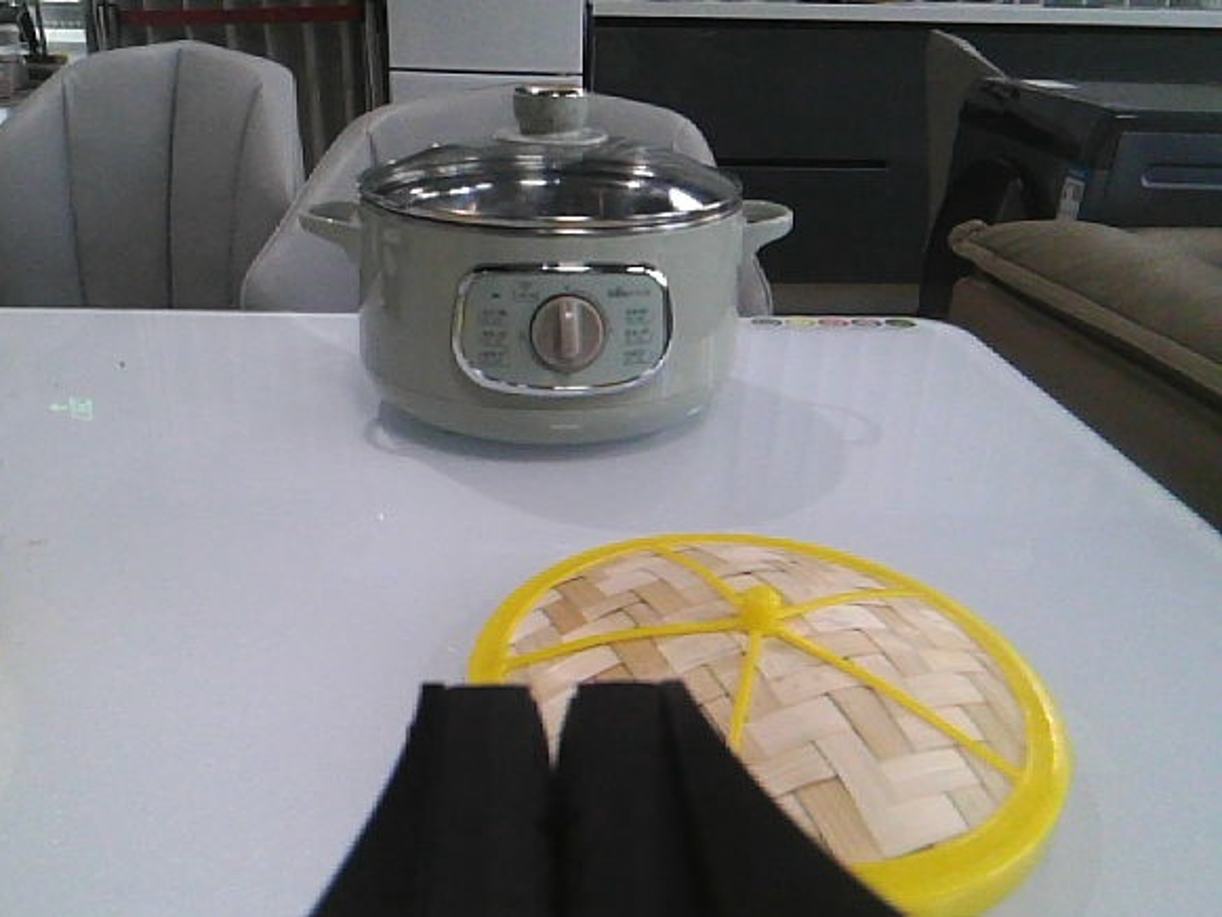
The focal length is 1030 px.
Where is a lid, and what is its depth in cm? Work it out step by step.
Location: (878, 709)
Edges: (547, 571), (1056, 819)
Size in the image = sqrt((1056 - 547)^2 + (819 - 571)^2) = 566 px
Actual size: about 21.5 cm
Distance from the camera = focal length * actual size / size in the image = 1030 * 21.5 / 566 = 39.1 cm
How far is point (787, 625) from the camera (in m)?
0.389
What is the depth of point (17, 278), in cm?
142.2
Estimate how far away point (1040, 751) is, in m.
0.359
